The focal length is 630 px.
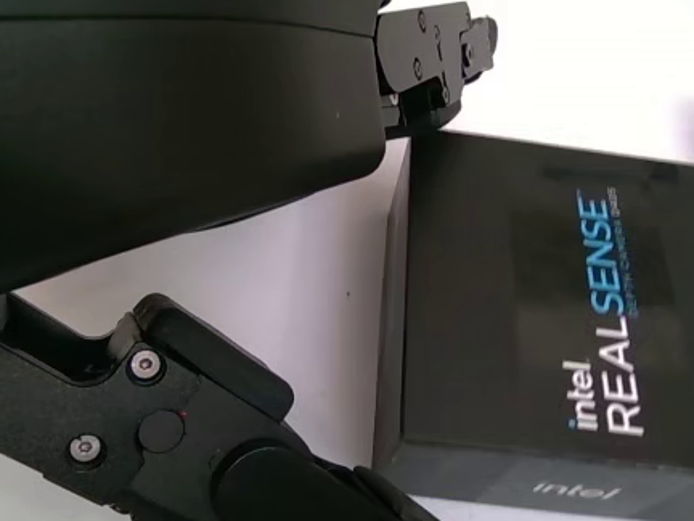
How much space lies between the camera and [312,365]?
180 mm

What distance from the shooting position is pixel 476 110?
0.795ft

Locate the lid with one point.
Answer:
[585,327]

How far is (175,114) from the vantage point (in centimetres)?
5.9

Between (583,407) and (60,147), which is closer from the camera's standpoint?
(60,147)

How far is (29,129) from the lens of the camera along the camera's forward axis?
0.168 ft

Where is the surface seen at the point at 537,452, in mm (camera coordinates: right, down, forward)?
(39, 40, 129)

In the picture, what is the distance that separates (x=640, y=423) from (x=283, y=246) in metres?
0.11

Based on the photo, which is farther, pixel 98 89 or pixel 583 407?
pixel 583 407

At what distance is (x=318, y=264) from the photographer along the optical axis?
0.20 meters

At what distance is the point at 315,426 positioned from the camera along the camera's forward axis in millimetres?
170

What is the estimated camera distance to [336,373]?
0.18 metres

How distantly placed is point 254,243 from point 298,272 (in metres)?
0.02

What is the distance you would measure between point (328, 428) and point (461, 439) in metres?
0.05

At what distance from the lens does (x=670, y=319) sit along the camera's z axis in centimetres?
14.9

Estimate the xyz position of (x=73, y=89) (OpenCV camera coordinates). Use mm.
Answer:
(-23, -14, 53)

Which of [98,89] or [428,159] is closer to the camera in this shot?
[98,89]
